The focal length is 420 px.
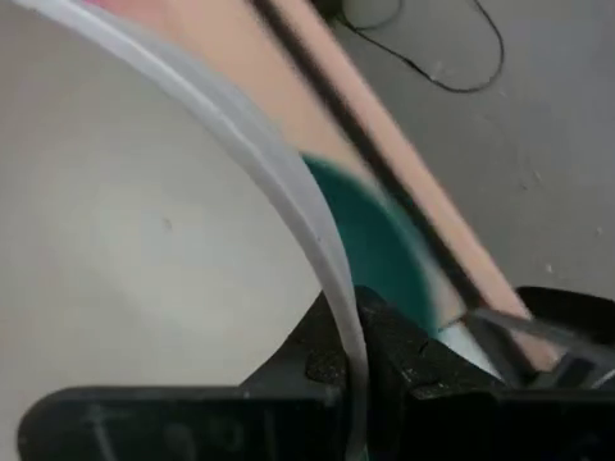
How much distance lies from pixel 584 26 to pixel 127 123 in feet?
4.758

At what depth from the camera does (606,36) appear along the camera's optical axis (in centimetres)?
116.0

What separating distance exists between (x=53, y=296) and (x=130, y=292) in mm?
25

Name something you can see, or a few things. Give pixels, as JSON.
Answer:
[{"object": "round dark teal plastic bowl", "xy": [376, 250]}]

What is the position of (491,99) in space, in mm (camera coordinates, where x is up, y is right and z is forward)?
(363, 508, 1141)

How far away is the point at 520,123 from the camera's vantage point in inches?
44.73

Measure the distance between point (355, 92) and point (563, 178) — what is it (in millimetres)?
1065

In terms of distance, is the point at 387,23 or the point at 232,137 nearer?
the point at 232,137

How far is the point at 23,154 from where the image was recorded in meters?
0.120

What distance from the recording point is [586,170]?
3.694ft

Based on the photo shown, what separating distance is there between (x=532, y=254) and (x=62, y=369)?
1197 millimetres

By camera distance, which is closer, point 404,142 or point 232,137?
point 232,137

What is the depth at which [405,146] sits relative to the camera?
0.963 ft

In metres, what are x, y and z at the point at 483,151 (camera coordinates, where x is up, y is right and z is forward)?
(0.216, 0.482, 1.131)

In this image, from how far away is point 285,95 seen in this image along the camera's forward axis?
0.263 m

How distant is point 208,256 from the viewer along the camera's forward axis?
4.99 inches

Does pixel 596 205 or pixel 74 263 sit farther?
pixel 596 205

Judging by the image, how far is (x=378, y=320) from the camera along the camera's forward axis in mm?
82
